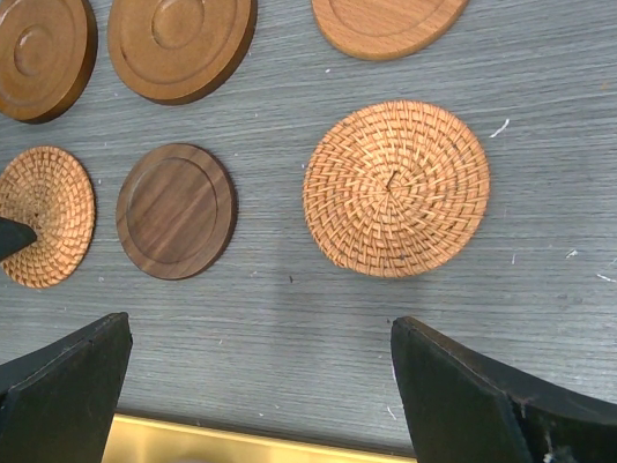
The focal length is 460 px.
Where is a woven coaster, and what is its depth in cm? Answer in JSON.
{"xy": [395, 191], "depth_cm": 24.6}
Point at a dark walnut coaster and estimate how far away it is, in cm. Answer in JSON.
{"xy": [177, 207], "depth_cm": 29.5}
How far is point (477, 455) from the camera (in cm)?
8.9
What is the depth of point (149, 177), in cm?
30.4
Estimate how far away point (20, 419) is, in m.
0.085
